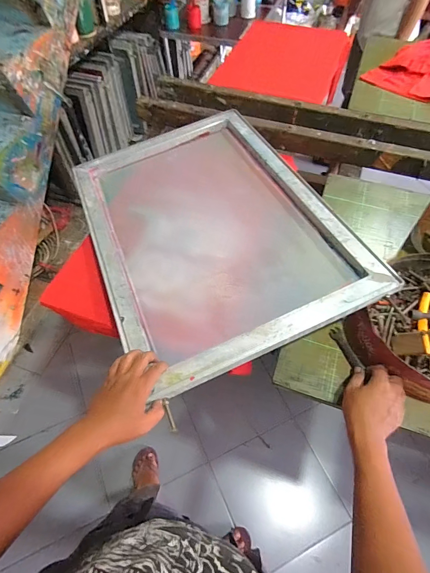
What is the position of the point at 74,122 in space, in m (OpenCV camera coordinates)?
(-0.638, -0.747, 1.491)

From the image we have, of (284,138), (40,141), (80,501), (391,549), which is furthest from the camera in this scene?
(40,141)

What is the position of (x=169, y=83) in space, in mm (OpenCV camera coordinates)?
(-143, -640, 1034)

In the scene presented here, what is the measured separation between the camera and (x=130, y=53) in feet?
6.374

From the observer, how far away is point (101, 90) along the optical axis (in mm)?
1779

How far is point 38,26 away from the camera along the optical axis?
4.024 feet

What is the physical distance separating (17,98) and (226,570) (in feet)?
5.212

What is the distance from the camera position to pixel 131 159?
876 millimetres

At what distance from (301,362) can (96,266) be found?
456 mm

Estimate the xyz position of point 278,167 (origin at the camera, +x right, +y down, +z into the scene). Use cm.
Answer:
(14.8, -27.9, 76.7)

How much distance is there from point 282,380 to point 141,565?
1.137 feet

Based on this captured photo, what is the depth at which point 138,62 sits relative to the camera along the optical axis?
202.3cm

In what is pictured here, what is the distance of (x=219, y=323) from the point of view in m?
0.612

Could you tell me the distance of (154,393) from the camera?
50.9 cm

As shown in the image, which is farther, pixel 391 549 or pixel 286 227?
pixel 286 227

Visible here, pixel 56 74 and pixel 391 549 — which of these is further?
pixel 56 74

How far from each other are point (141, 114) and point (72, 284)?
645 mm

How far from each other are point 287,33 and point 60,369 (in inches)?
67.67

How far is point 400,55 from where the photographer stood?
1.147m

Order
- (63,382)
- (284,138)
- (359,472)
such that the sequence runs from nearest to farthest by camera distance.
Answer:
(359,472) → (284,138) → (63,382)

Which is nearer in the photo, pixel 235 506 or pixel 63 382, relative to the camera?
pixel 235 506

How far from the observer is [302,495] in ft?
4.268

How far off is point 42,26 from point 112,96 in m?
0.743
